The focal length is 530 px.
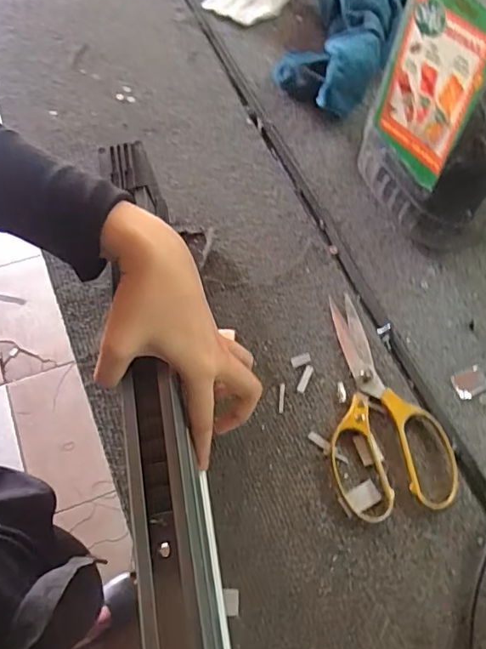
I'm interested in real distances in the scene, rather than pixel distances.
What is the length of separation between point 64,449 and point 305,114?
3.680 feet

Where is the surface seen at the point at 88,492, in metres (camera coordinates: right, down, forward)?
(-0.393, 0.439, 1.323)

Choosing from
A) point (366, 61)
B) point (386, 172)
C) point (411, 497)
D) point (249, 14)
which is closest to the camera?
point (411, 497)

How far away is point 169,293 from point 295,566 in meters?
0.216

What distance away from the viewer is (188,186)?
0.538 meters

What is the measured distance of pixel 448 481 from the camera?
0.399m

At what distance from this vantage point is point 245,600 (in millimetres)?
358

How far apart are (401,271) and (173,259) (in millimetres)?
250

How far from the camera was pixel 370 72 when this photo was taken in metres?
0.572

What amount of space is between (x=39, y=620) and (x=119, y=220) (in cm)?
29.2

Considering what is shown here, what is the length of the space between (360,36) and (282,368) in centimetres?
37.1

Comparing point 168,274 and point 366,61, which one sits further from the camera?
point 366,61

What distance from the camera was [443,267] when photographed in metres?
0.499

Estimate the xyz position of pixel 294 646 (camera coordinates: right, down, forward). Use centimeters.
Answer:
(3.6, 22.3, 34.5)

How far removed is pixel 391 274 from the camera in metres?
0.489

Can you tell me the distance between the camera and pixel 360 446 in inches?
16.16

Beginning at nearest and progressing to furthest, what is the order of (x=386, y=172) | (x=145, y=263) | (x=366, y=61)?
(x=145, y=263)
(x=386, y=172)
(x=366, y=61)

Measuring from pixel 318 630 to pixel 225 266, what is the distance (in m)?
0.307

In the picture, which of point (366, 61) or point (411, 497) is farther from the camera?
point (366, 61)

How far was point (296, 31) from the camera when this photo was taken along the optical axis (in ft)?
2.128

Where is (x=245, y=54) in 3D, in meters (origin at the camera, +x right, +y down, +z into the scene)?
(0.004, -0.299, 0.622)

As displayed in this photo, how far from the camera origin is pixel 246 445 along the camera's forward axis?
41.3 centimetres

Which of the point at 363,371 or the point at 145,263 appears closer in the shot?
the point at 145,263
